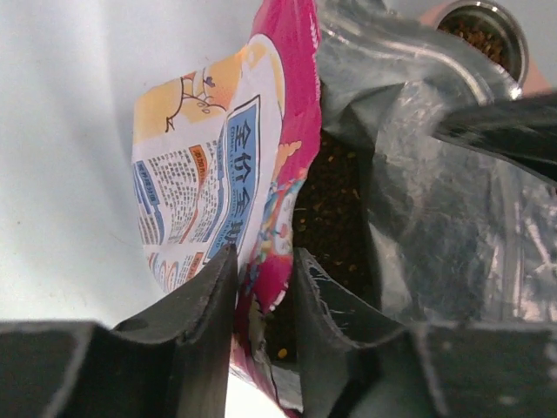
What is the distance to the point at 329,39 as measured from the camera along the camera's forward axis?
0.534 feet

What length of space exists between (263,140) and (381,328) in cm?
10.1

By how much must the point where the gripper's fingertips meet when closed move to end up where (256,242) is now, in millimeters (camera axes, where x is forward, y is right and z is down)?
(-18, -1, -6)

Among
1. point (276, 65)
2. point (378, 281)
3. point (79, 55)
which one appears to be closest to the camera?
point (276, 65)

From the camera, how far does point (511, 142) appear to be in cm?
12.2

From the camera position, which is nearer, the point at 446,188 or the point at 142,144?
the point at 446,188

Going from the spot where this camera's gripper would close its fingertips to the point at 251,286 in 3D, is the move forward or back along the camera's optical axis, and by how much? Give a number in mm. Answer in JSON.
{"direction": "back", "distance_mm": 22}

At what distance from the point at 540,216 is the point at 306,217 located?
0.640 ft

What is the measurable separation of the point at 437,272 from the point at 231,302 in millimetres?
160

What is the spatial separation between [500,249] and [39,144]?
1.413 feet

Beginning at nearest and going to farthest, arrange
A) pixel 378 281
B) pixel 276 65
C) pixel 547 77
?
1. pixel 276 65
2. pixel 378 281
3. pixel 547 77

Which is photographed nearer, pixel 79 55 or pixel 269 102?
pixel 269 102

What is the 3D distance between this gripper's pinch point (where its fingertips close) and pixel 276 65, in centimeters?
7.6

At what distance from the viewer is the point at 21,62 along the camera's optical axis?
0.39 meters

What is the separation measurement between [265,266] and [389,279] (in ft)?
0.52

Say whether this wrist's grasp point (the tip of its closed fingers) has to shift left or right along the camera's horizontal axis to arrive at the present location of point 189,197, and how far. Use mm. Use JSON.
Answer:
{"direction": "left", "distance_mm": 54}

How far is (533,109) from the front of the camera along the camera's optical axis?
109 mm

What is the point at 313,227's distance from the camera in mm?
353

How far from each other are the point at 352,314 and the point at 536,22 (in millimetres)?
617

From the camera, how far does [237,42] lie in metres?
0.43

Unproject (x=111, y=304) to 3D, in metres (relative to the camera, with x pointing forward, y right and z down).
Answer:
(0.404, -0.183, 0.105)

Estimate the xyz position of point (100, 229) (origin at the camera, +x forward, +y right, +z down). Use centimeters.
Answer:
(40.3, -19.5, 2.2)

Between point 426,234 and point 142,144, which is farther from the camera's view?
point 142,144

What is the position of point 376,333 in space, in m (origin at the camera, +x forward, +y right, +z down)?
(0.070, 0.018, 0.023)

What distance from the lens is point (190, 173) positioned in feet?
0.81

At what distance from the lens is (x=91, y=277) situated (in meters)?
0.40

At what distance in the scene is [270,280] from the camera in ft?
0.40
